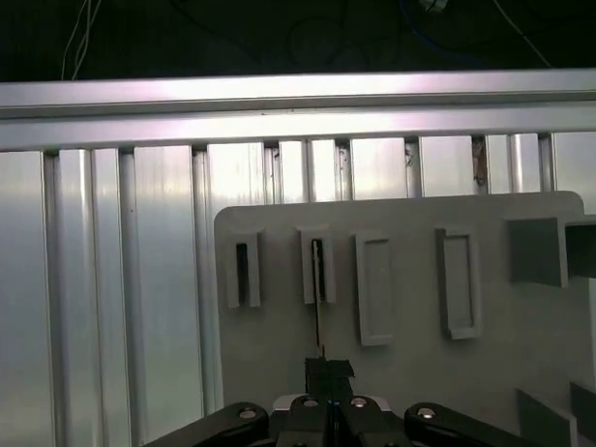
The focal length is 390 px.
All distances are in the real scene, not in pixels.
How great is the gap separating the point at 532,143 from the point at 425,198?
7.6 cm

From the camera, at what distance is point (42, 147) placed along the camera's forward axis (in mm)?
208

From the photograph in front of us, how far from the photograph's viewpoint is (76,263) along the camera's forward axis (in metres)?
0.208

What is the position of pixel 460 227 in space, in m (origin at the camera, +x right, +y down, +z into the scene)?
(0.085, 0.002, 0.200)

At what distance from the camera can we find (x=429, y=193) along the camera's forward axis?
217mm

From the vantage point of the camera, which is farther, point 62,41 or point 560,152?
point 62,41

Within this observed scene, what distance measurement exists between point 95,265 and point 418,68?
1089mm

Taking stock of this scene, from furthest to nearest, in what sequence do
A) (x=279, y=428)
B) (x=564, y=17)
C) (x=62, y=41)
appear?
(x=564, y=17), (x=62, y=41), (x=279, y=428)

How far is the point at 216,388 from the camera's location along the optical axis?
20.9 centimetres

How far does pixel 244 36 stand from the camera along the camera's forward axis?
41.62 inches

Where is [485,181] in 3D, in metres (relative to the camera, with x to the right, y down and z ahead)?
(0.109, -0.024, 0.221)

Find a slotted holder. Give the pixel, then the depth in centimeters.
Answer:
[317,281], 18.5 centimeters

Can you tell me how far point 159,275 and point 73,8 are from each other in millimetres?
1163

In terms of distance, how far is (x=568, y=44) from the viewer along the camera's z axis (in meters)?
1.111

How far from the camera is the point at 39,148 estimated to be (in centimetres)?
20.8

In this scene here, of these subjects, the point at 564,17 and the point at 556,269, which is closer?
the point at 556,269

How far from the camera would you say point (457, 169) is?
0.717ft

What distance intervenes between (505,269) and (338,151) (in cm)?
11.4
